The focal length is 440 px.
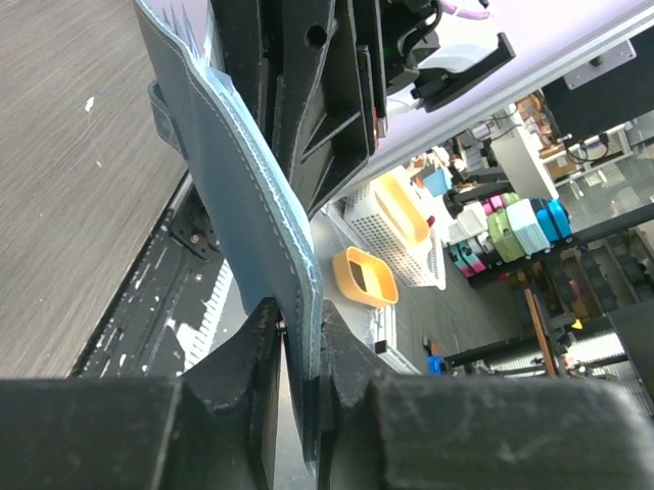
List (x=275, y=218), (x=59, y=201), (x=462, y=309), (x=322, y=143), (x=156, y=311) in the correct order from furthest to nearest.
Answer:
1. (x=462, y=309)
2. (x=156, y=311)
3. (x=59, y=201)
4. (x=322, y=143)
5. (x=275, y=218)

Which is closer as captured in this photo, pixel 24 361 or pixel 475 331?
pixel 24 361

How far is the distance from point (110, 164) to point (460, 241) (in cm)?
506.5

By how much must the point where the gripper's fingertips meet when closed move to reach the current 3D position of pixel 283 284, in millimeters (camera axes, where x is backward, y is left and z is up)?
(30, 0, 8)

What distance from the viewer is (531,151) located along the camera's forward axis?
1.10 m

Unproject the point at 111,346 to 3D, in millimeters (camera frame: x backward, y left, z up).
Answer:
(-439, 222, -105)

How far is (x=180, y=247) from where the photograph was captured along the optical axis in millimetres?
572

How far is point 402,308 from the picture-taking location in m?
3.51

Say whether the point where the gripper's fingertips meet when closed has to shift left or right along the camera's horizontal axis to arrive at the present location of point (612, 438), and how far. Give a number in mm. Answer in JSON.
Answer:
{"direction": "right", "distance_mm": 32}

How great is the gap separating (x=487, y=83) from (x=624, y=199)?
5130mm

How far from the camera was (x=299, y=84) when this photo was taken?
0.16 m

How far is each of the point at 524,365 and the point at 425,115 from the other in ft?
11.88

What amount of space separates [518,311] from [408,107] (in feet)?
21.35

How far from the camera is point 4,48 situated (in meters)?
0.47

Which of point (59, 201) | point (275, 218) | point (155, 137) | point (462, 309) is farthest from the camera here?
point (462, 309)

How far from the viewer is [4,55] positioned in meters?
0.47

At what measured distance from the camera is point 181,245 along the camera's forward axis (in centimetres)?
57.5

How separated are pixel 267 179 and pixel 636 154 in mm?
6165

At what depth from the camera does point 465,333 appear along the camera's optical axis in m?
4.63

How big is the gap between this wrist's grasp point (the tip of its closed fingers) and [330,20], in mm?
102

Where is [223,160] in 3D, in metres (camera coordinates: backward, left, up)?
(-0.122, 0.029, 0.024)

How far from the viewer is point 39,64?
19.86 inches

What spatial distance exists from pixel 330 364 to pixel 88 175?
0.51 m

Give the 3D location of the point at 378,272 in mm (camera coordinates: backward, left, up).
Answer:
(-1002, -114, -61)

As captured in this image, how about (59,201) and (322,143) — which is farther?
(59,201)

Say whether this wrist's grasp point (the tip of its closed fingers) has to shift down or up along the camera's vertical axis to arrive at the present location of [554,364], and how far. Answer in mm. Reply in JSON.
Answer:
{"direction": "down", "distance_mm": 766}

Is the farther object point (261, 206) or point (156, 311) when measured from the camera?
point (156, 311)
